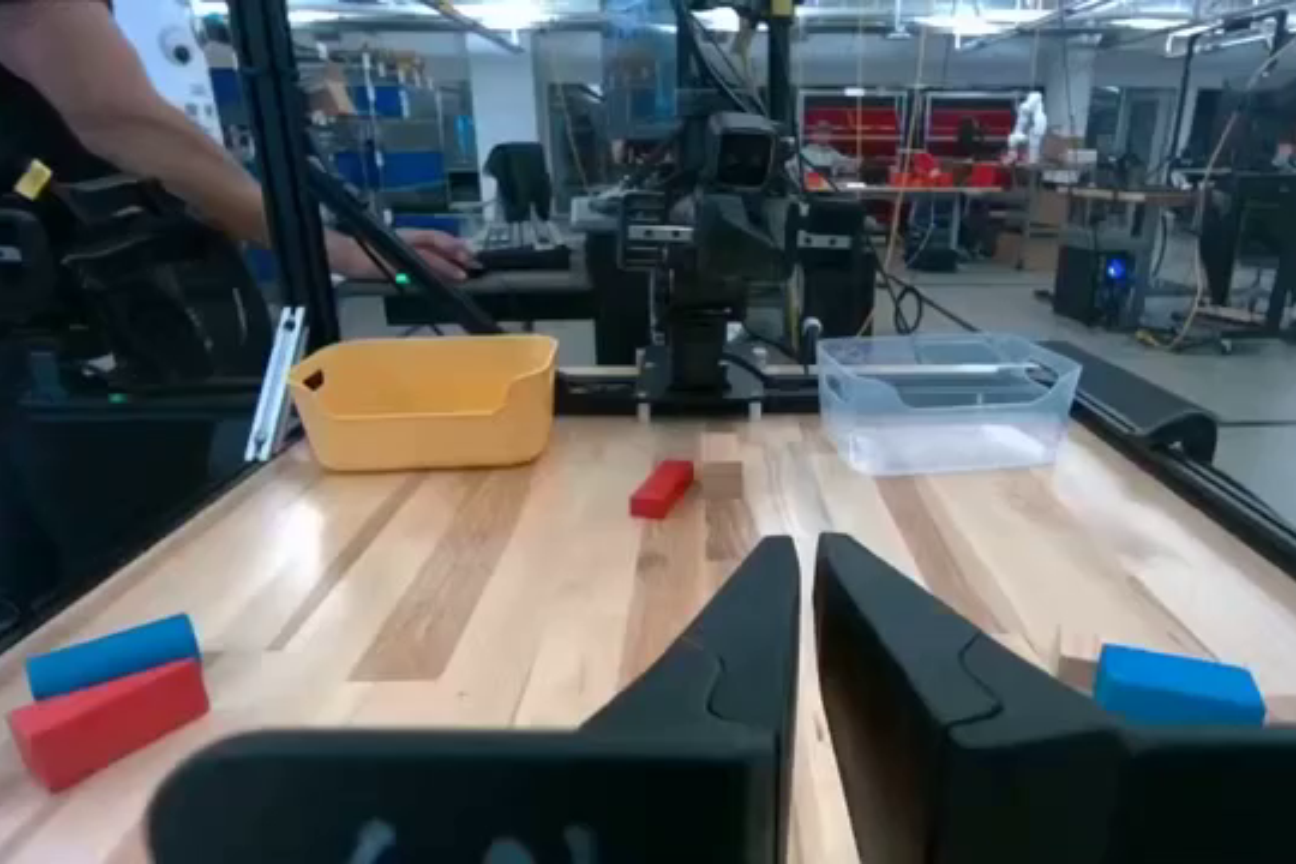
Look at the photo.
Question: Planning a pinch grasp on the red block at (94,723): how wide is it (m)? Round it.
Answer: 0.03 m.

Question: What's the distance to the red block at (94,723) from the camera position (m)? Round it.
Answer: 0.32 m.

